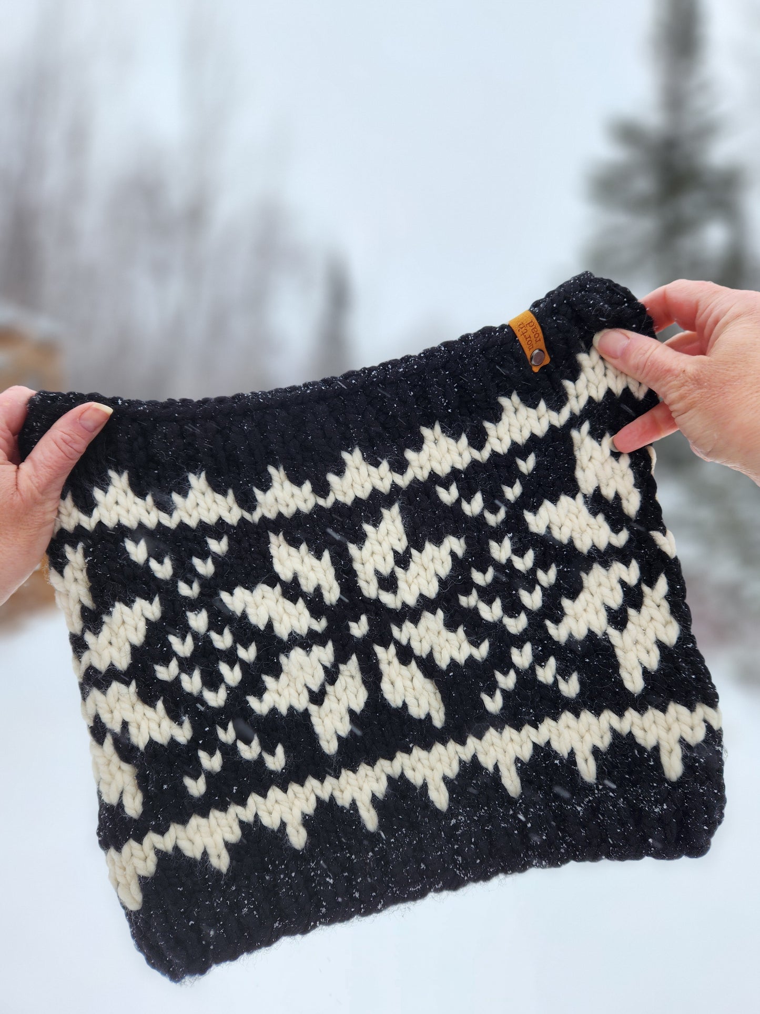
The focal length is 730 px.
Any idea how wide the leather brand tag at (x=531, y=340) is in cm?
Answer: about 1.3 centimetres
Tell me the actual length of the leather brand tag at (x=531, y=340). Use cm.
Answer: about 3.0 centimetres
